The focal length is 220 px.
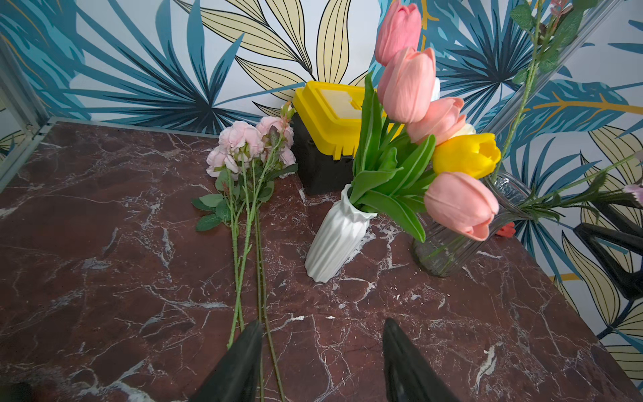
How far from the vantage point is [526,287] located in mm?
557

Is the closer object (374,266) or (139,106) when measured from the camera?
(374,266)

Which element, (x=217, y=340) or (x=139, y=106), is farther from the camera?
(x=139, y=106)

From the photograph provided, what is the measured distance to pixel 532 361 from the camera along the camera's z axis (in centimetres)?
43.4

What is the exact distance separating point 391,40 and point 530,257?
746 mm

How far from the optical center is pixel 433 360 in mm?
376

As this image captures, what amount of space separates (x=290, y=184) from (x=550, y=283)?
28.46 inches

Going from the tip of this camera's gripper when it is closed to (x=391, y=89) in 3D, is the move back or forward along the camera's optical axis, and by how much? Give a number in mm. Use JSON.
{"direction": "forward", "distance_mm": 66}

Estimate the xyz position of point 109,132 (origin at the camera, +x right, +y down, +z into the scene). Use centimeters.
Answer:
(-43.0, -12.8, 45.6)

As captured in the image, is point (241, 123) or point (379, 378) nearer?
point (379, 378)

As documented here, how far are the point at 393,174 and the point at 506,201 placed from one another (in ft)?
0.87

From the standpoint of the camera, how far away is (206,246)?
1.236ft

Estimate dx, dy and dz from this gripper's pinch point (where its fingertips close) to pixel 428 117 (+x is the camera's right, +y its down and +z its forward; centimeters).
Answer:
(8.1, -10.8, 7.4)

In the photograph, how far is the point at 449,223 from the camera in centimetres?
15.0

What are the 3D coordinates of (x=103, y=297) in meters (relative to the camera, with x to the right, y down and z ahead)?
(-0.285, 0.120, 0.295)

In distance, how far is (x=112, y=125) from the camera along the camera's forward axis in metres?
0.48

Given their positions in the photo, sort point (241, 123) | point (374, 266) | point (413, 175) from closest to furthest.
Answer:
point (413, 175), point (241, 123), point (374, 266)

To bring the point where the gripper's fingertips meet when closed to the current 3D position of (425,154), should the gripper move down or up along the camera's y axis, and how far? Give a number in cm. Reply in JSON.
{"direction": "up", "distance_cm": 8.4}

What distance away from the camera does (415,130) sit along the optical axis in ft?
0.59

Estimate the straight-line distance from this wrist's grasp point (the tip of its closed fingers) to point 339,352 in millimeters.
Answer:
297

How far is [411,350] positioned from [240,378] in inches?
2.20

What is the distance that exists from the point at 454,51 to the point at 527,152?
0.41 meters

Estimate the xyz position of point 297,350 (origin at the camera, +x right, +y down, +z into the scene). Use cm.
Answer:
(-3.4, 20.4, 32.5)

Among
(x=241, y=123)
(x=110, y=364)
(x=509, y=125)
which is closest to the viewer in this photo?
(x=110, y=364)

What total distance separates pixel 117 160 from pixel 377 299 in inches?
21.47

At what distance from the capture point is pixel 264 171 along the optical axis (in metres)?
0.42

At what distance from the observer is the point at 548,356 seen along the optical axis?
451 millimetres
